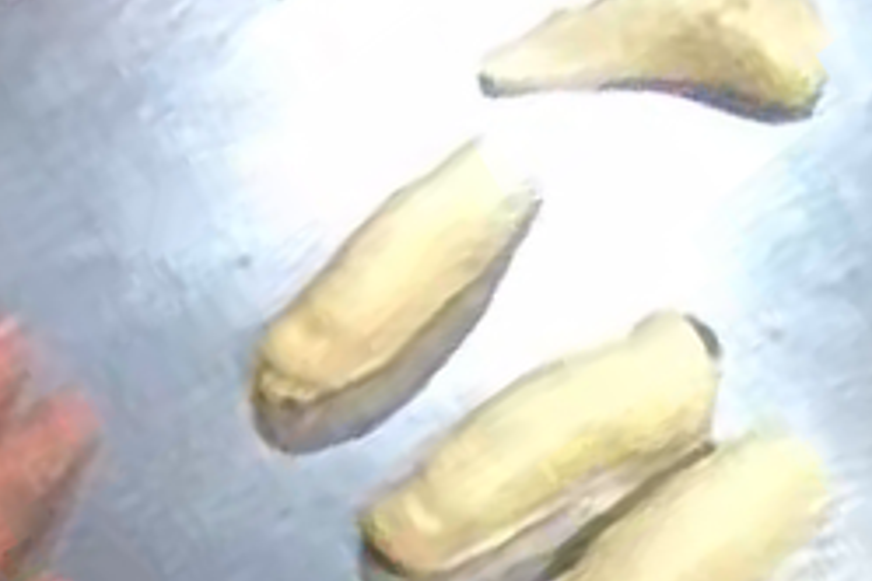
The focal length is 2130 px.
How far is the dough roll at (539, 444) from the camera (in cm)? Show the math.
Endpoints: (361, 542), (717, 355)
Actual size ≈ 10.6 cm
Apparent size = √((717 − 361)² + (542 − 355)²) = 402 px
Depth = focal length × actual size ÷ apparent size = 2130 × 10.6 ÷ 402 = 56.2 cm
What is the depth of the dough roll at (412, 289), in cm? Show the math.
Endpoints: (264, 401), (515, 159)
Actual size ≈ 9.6 cm
Apparent size = √((515 − 264)² + (401 − 159)²) = 349 px
Depth = focal length × actual size ÷ apparent size = 2130 × 9.6 ÷ 349 = 58.6 cm
